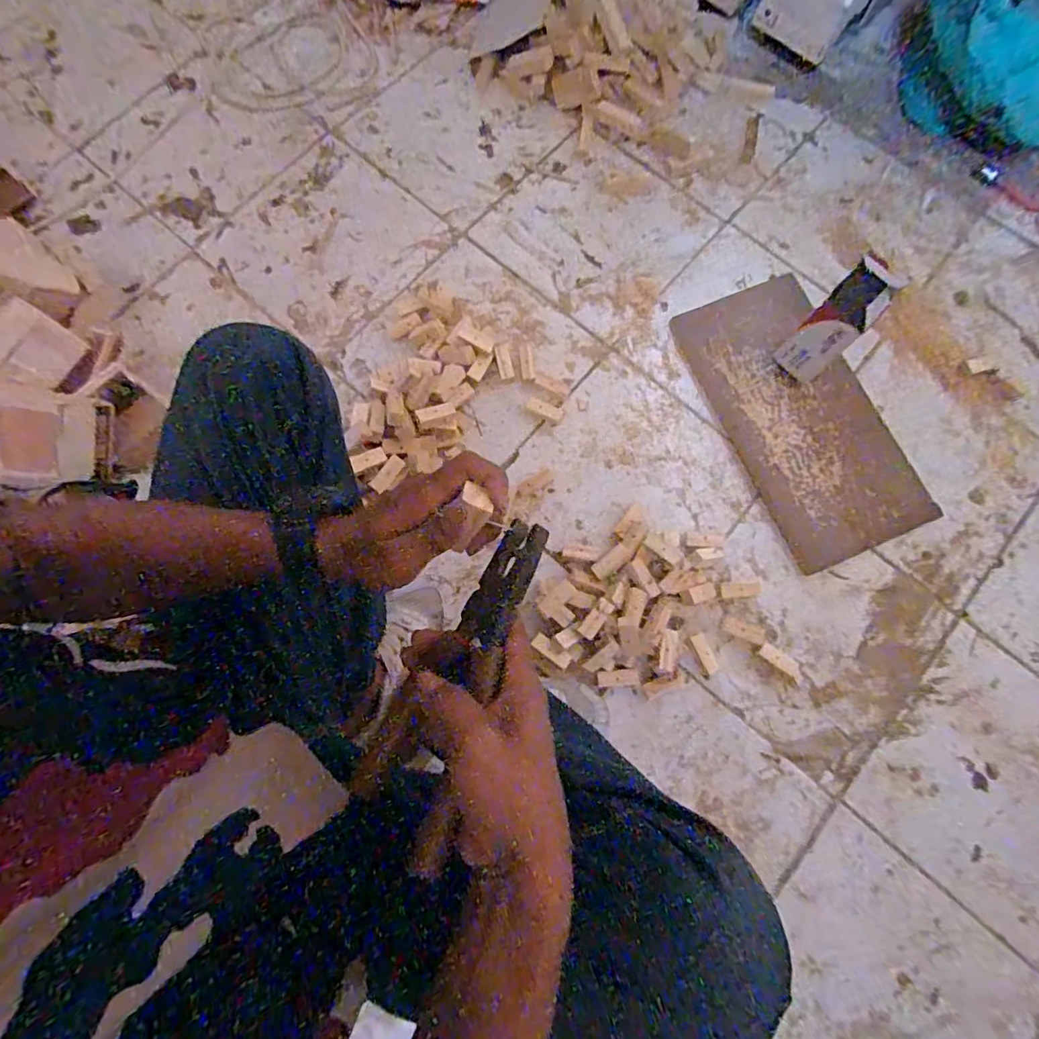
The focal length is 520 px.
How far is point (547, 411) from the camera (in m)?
0.745
